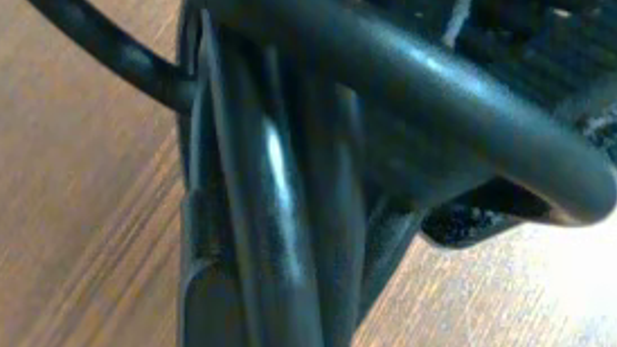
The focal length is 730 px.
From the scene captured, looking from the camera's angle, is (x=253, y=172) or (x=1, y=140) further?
(x=1, y=140)

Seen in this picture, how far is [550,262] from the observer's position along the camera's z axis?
34.6 centimetres

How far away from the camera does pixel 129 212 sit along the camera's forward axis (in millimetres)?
358

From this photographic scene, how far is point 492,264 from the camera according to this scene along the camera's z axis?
0.346 metres

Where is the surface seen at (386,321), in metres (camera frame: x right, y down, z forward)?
(0.035, 0.067, 0.339)

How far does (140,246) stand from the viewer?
0.353 meters

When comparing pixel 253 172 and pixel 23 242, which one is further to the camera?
pixel 23 242

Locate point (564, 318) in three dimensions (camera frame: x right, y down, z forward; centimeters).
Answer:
(11.4, 6.5, 33.8)

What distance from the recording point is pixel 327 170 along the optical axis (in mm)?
66

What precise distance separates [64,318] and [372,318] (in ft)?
0.476

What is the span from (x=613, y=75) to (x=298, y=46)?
0.034 meters

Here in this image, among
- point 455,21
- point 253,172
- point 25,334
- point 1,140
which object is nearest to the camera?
point 253,172

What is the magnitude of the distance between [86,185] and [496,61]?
0.311m

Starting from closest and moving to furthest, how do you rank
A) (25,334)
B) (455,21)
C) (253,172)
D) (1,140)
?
(253,172) < (455,21) < (25,334) < (1,140)

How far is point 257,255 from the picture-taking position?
0.064 metres

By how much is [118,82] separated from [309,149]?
33.3cm

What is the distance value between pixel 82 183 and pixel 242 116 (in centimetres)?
32.0

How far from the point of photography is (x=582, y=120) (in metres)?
0.079

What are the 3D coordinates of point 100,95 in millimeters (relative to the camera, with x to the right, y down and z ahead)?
(-110, -41, 378)

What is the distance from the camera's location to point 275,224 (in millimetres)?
64

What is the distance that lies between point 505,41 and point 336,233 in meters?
0.032

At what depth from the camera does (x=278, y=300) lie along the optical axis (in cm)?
6.4
